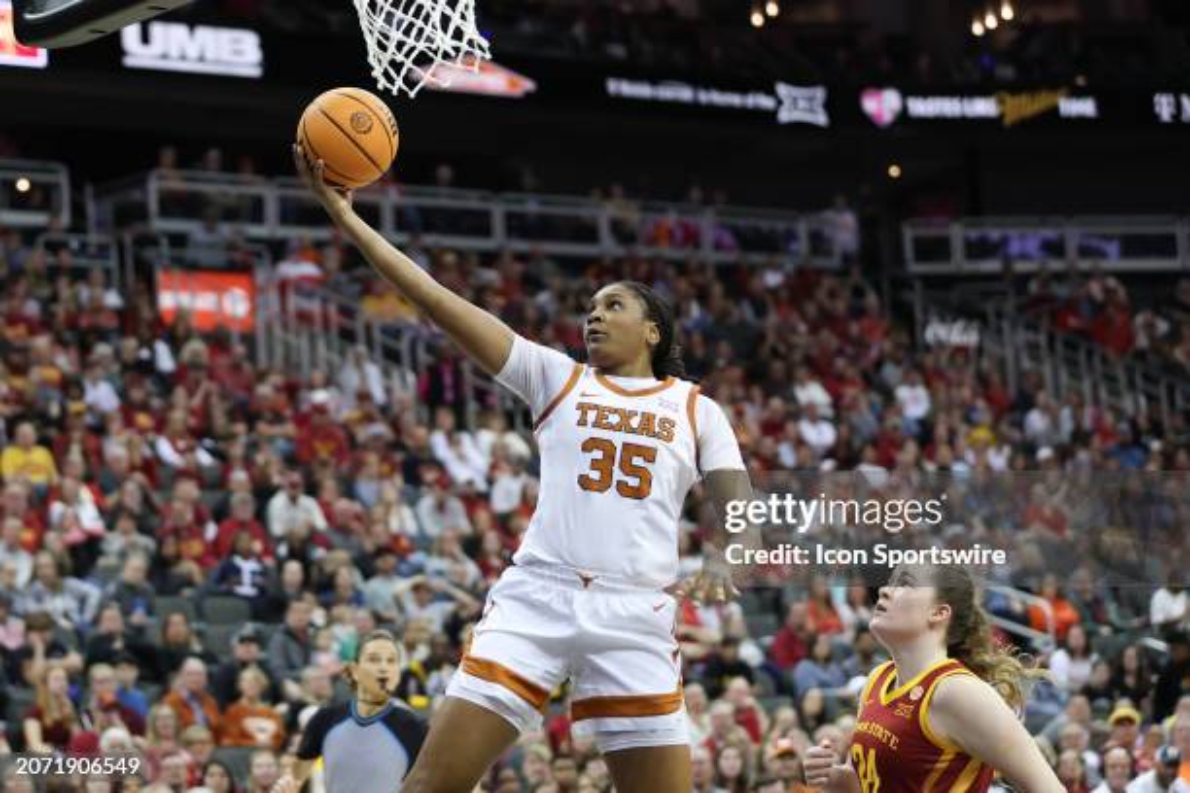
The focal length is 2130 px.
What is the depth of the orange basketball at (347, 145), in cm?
625.8
